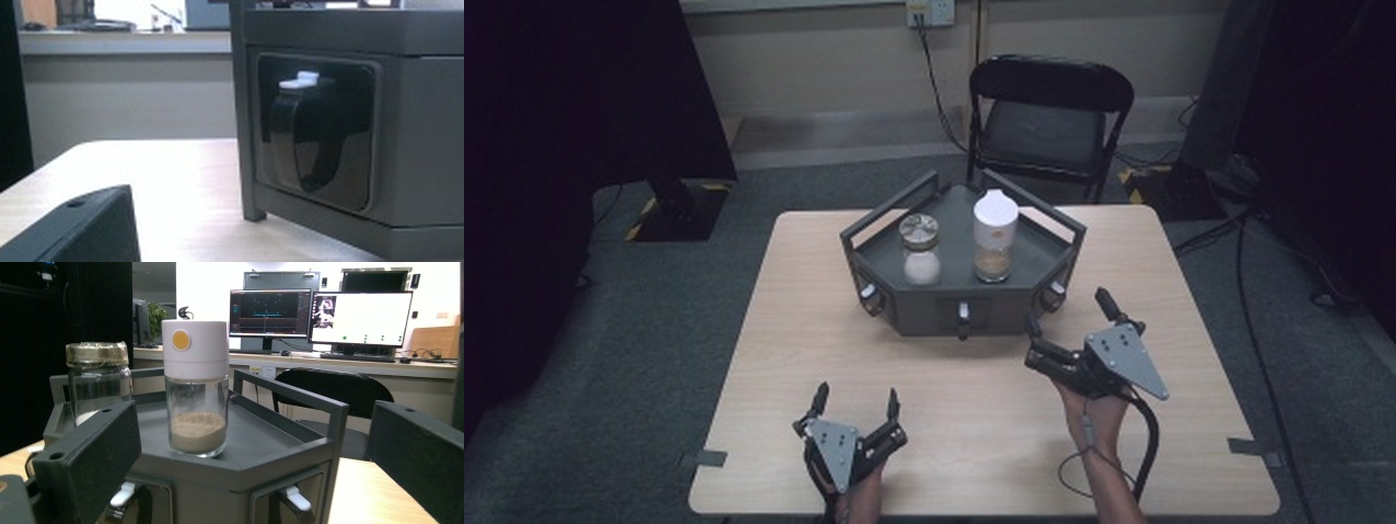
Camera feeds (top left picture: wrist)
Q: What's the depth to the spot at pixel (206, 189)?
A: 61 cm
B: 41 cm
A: B
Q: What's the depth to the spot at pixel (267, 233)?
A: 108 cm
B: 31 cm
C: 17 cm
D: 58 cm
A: B
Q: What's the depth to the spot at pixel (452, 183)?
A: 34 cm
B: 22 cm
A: B
